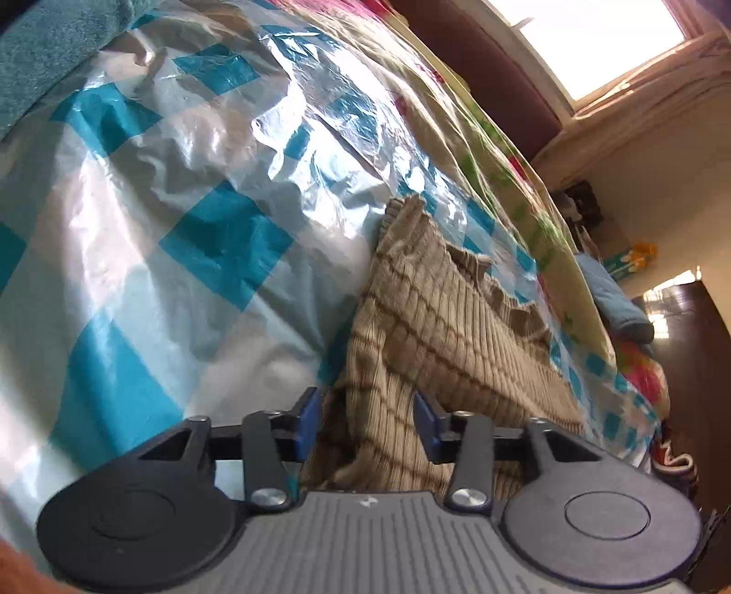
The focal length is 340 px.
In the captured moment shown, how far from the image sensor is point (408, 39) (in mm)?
762

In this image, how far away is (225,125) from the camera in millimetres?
174

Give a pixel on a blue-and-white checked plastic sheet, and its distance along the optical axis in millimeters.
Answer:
(193, 257), 147 millimeters

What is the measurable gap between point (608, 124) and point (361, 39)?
5.971ft

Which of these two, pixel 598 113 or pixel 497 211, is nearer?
pixel 497 211

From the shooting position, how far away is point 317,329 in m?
0.19

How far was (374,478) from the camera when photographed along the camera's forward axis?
0.475 feet

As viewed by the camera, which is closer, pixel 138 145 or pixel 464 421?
pixel 464 421

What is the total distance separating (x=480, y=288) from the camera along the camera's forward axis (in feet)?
1.19

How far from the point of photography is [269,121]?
0.666 feet

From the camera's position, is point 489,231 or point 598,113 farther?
point 598,113

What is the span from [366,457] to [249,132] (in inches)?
7.90

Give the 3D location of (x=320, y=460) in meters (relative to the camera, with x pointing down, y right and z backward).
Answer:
(0.068, -0.023, -0.154)

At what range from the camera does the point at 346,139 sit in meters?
0.27

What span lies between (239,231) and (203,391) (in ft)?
0.28

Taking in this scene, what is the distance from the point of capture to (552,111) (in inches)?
62.31

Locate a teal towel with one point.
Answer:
[51, 51]

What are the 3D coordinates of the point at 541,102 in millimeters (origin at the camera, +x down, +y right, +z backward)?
(-1280, 1026, -1530)

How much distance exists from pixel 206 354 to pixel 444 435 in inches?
4.17
